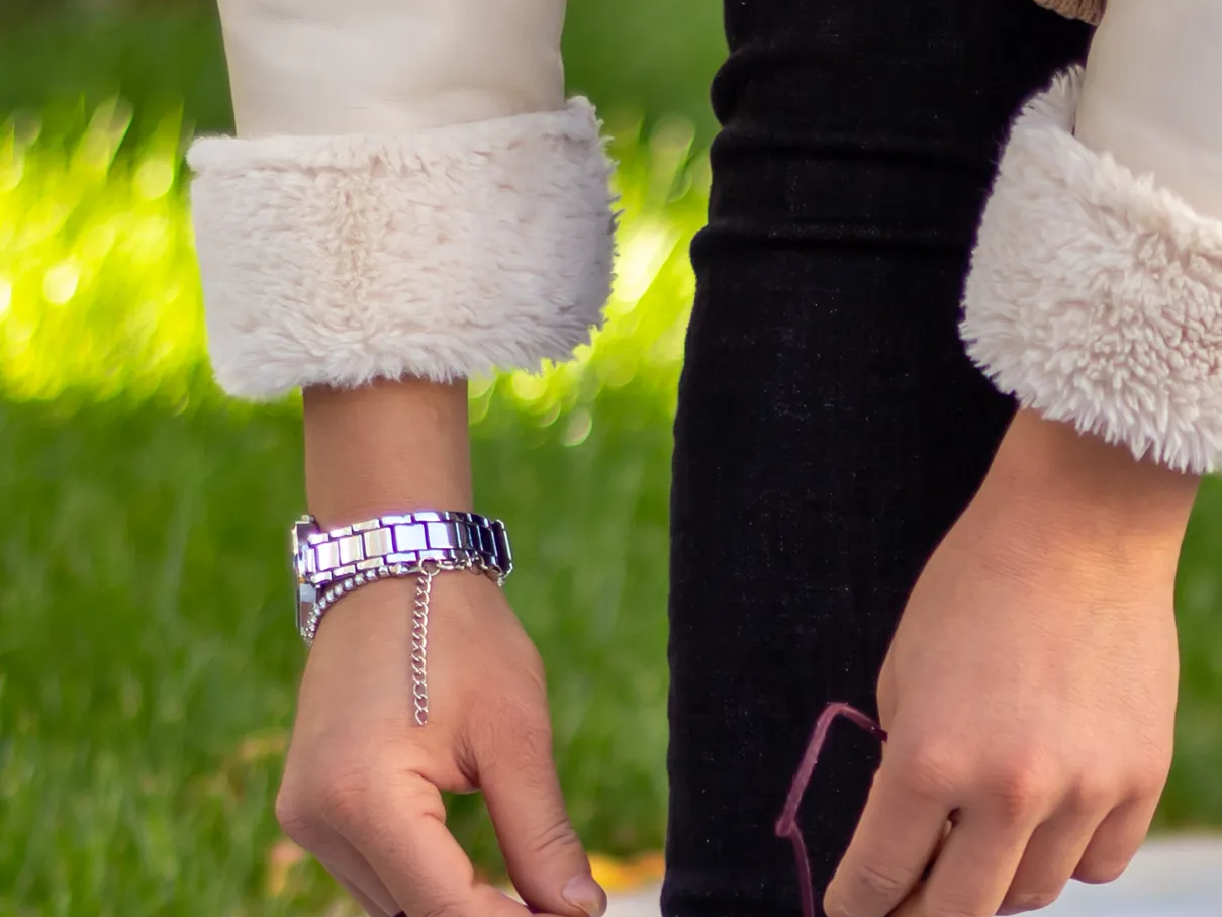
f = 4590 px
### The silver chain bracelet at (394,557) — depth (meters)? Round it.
In this image, the depth of the silver chain bracelet at (394,557) is roughly 1.5 m.

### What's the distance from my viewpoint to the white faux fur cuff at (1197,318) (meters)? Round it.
From the lens, the white faux fur cuff at (1197,318) is about 1.3 m away.

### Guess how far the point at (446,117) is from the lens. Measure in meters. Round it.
The depth of the point at (446,117) is 1.5 m.

